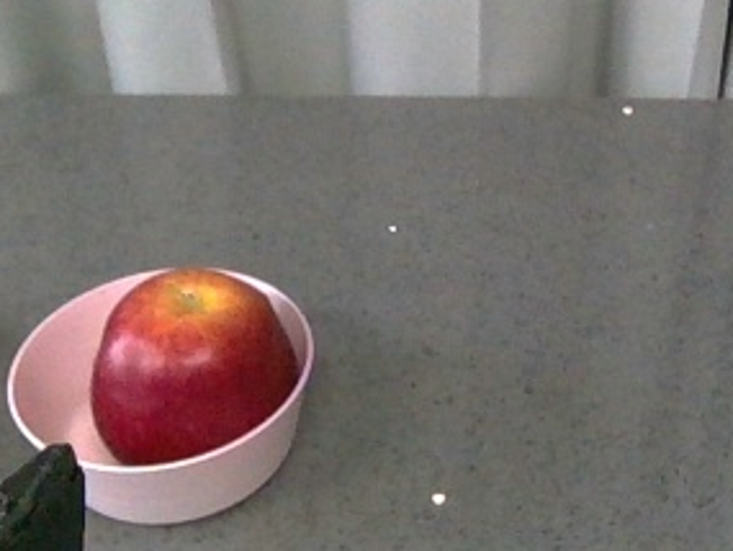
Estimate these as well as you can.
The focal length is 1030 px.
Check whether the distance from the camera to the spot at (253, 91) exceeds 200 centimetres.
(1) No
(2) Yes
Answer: 1
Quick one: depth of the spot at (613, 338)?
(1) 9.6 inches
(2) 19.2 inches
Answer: 2
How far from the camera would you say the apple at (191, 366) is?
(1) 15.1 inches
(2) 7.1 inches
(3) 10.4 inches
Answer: 1
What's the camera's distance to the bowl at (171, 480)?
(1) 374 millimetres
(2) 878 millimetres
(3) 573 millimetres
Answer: 1
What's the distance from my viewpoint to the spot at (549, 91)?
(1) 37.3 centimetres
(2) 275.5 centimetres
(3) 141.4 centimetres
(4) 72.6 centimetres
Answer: 4
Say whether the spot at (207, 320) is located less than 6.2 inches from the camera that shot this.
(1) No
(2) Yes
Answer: 1
